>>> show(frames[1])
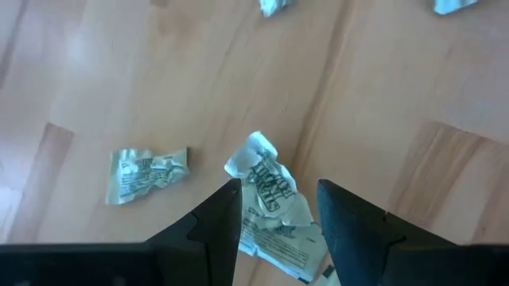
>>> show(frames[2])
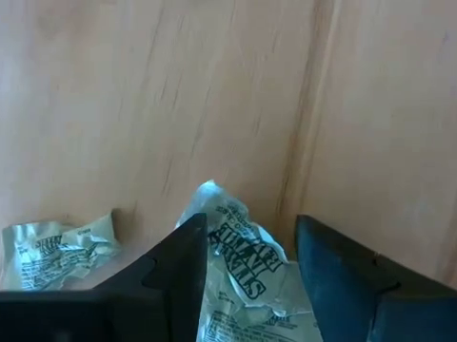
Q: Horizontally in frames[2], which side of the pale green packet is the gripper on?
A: right
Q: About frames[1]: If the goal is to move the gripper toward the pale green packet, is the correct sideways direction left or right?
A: left
